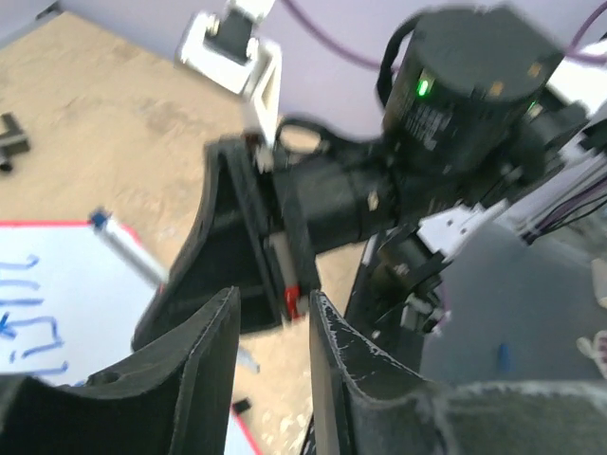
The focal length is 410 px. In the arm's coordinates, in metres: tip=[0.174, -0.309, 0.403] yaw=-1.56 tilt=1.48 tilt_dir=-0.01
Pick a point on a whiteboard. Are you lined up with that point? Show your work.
Whiteboard: at (15, 299)
Going straight down, the gripper lands at: (196, 453)
Error right in the picture ≈ -0.186 m
Error up in the picture ≈ 0.099 m
Picture right, in the arm's axes = (cos(yaw), sin(yaw)) = (cos(-1.56), sin(-1.56)) = (0.011, -1.000)
Picture up, in the arm's axes = (-sin(yaw), cos(yaw)) = (1.000, 0.011)
Move = error right * picture right + error up * picture up = -0.186 * (0.011, -1.000) + 0.099 * (1.000, 0.011) = (0.097, 0.187) m
Target = tip + move = (0.174, -0.309) + (0.097, 0.187) = (0.271, -0.122) m
Distance to move = sqrt(0.097^2 + 0.187^2) = 0.211 m
Lined up (within 0.02 m)? 0.211 >= 0.02, so no
